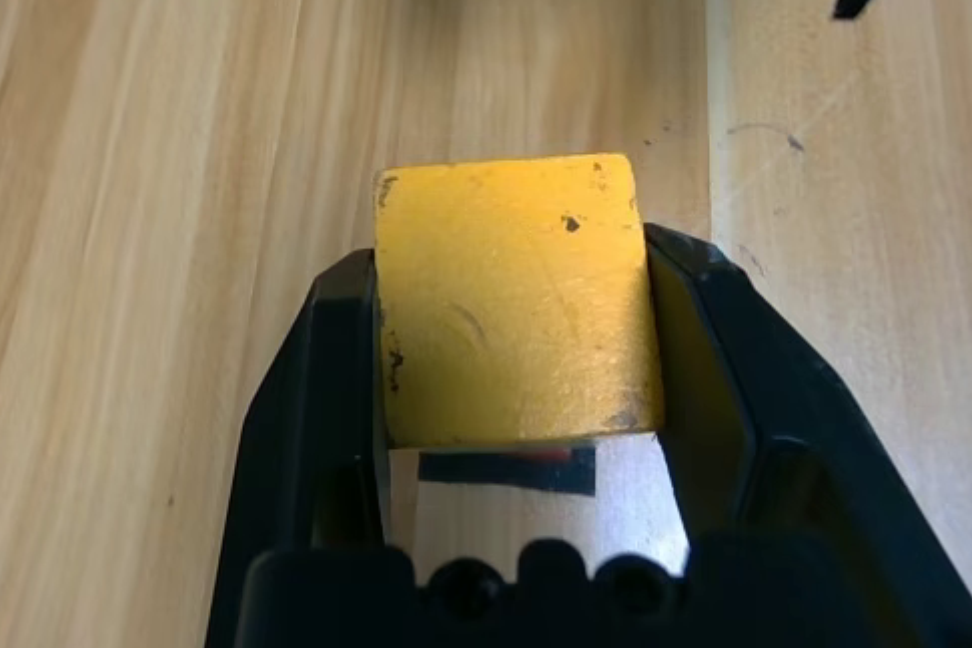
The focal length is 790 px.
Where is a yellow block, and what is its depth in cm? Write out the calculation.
Pixel: (512, 261)
Opposite edges: (506, 160), (526, 443)
Size in the image = √((526 − 506)² + (443 − 160)²) = 284 px
Physical size ≈ 4.2 cm
Distance = focal length × physical size / size in the image = 790 × 4.2 / 284 = 11.7 cm
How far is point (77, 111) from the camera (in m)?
0.273
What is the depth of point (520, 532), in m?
0.220
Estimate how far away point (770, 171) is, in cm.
24.2
